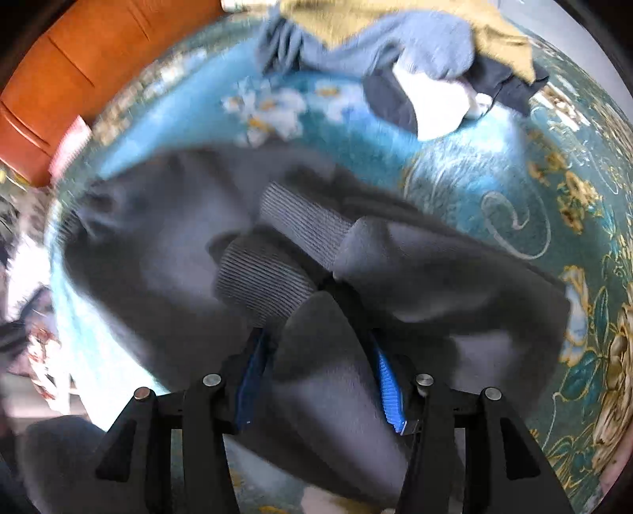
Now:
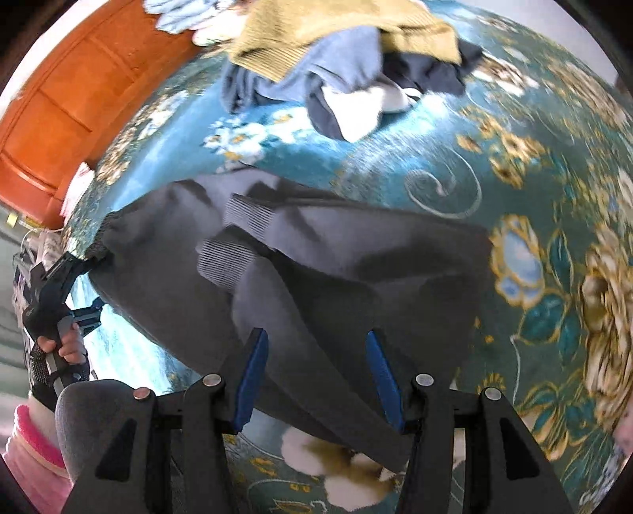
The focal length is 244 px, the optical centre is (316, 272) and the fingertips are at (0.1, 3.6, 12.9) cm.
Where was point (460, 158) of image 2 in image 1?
[531, 188]
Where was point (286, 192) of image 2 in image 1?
[345, 189]
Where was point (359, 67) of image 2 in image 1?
[451, 54]
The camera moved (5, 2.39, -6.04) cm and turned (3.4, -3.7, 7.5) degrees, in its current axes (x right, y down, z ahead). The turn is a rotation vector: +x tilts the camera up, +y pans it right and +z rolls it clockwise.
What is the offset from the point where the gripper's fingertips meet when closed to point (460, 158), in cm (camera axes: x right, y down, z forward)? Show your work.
In image 1: (531, 188)
Lens distortion: too large to triangulate
Estimated depth ≈ 20.3 cm
Right of the camera ≈ 15.3 cm
Down from the camera ≈ -12.0 cm
From the fingertips = (right, down, depth) - fingertips = (15.3, -12.0, 20.3) - (0.1, 3.6, 12.9) = (15.2, -15.6, 7.4) cm
Between the fingers? no
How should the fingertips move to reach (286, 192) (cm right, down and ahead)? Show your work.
In image 1: (345, 189)
Lens distortion: small
With the camera's turn undone = (345, 189) rotated by (-3.4, 3.7, -7.5) degrees = (350, 200)
Disparity in x = 350 - 286 = 64 px
Pixels from centre = 350 - 316 = 34 px
Depth = (focal length · move right - pixels from centre · move ahead) / disparity = (244 · 5 - 34 · (-6.04)) / 64 = (1220 - (-205.36)) / 64 = 1425.36 / 64 = 22.3 cm
Right of the camera ≈ -2.8 cm
Down from the camera ≈ -7.6 cm
From the fingertips = (right, down, depth) - fingertips = (-2.8, -7.6, 22.3) - (0.1, 3.6, 12.9) = (-2.9, -11.2, 9.4) cm
Between the fingers? no
